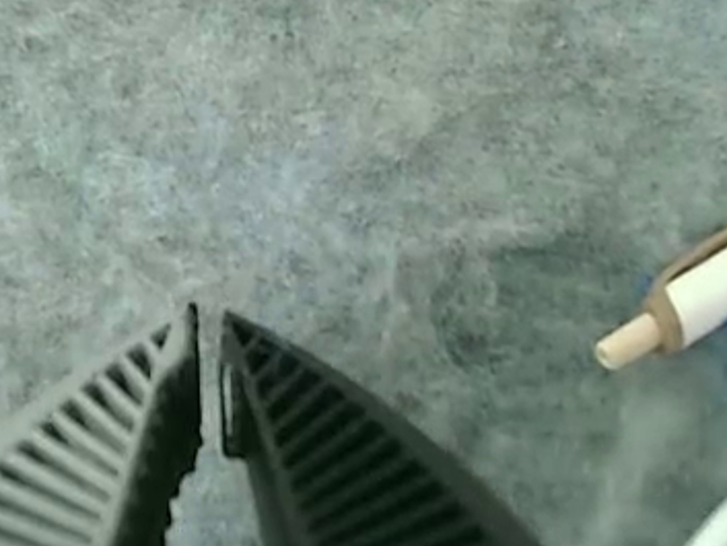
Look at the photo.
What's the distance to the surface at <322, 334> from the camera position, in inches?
7 inches
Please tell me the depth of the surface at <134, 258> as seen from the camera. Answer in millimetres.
192 millimetres
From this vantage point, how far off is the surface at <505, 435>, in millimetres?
184 millimetres
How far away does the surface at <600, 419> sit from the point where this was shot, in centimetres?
18 centimetres
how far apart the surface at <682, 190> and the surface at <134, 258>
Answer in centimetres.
12 centimetres
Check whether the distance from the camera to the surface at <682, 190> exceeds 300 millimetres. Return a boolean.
false
